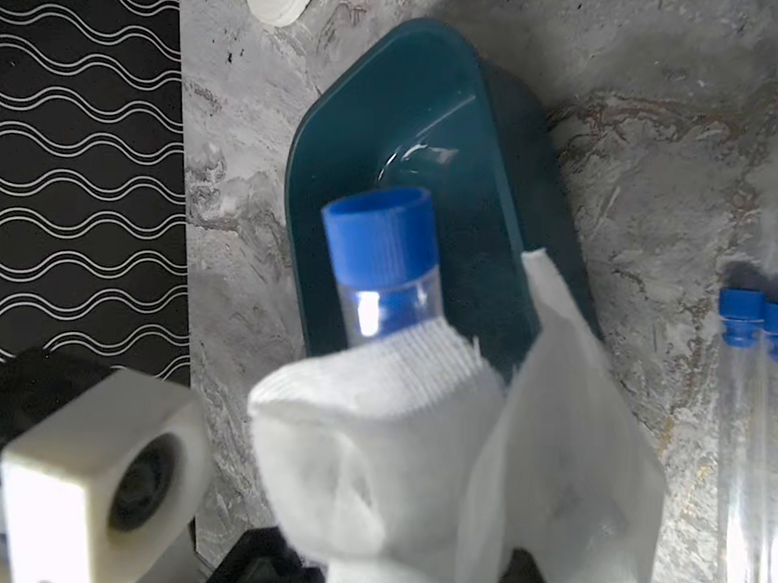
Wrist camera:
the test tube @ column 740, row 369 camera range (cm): 21.5
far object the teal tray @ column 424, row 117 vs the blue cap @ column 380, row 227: teal tray
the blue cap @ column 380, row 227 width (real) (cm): 2.1
